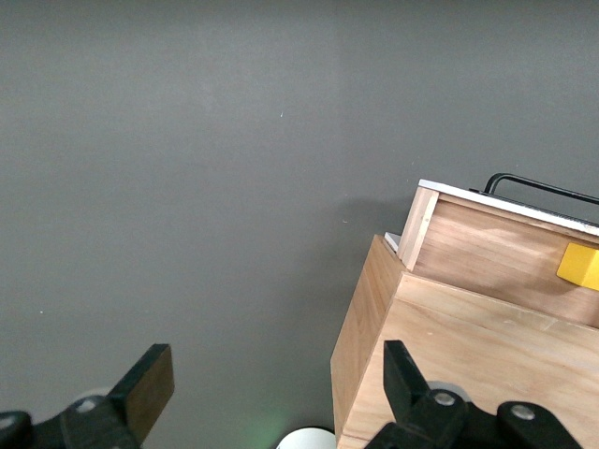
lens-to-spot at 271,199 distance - 62 cm
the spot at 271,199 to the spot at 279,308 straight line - 20 cm
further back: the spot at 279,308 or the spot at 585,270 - The spot at 279,308
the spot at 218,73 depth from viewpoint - 58 cm
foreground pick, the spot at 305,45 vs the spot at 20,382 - The spot at 305,45
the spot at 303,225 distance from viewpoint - 63 cm
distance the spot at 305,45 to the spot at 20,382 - 84 cm
